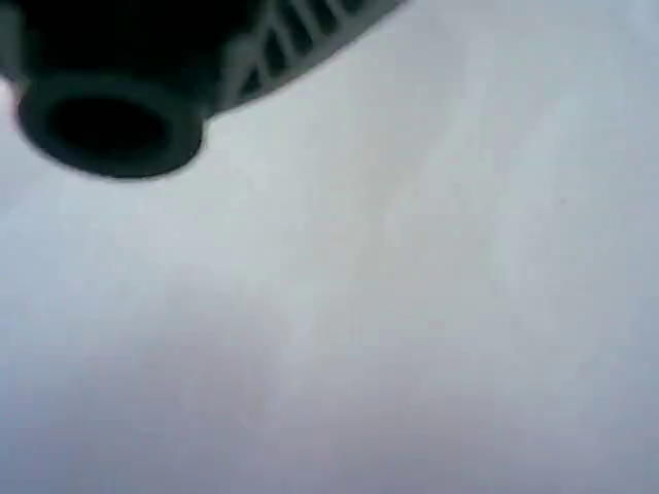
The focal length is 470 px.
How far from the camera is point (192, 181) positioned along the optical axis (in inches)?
7.51

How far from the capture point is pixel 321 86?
0.581ft

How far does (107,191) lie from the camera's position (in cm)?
19.4

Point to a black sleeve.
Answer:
[108,124]
